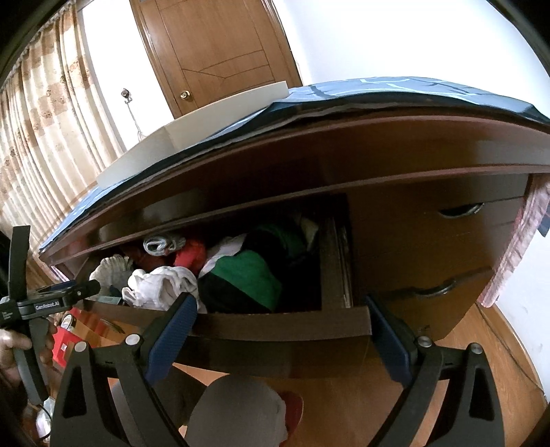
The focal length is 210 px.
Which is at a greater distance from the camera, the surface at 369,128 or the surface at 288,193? Of the surface at 369,128 and the surface at 288,193, the one with the larger depth is the surface at 288,193.
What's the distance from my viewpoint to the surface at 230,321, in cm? The distance between the lens and the surface at 230,321 is 10 cm.
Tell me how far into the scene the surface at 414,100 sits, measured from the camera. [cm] Relative to the camera, the surface at 414,100 sits at a depth of 9 cm.
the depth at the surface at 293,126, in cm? Looking through the camera, the surface at 293,126 is about 11 cm away.
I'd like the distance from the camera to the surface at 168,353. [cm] The depth of the surface at 168,353 is 7 cm.
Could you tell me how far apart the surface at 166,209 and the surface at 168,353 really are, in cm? The segment joining the surface at 166,209 and the surface at 168,353 has a length of 11 cm.
